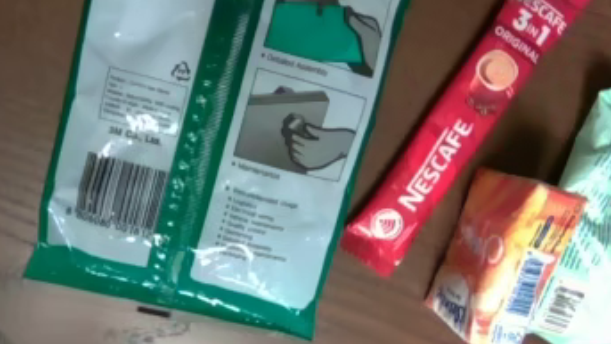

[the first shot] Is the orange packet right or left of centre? right
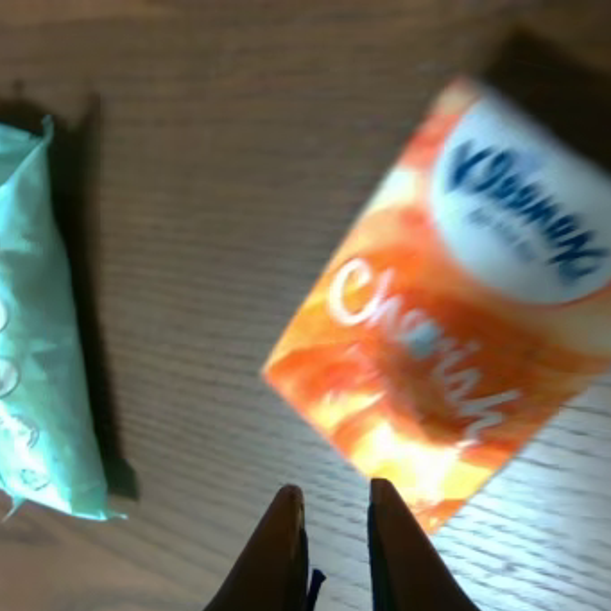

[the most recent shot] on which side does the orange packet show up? right
